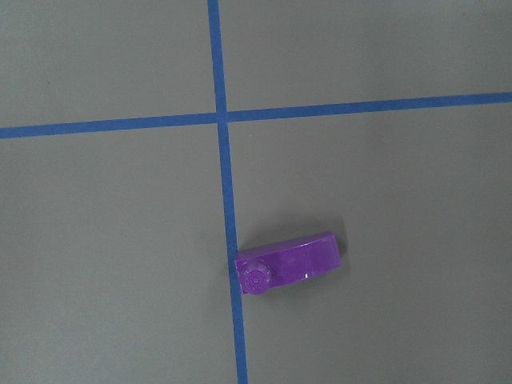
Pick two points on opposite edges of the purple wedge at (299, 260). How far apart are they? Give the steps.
Actual size ~ 9.4 cm
Edge pixels: (238, 275), (339, 252)
Size in pixels = sqrt((339 - 238)**2 + (275 - 252)**2) = 104 px
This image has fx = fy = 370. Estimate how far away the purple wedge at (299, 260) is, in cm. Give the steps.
Distance = focal length * actual size / size in pixels = 370 * 9.4 / 104 = 33.4 cm
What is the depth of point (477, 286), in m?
0.361
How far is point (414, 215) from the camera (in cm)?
35.7
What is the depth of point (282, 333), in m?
0.359
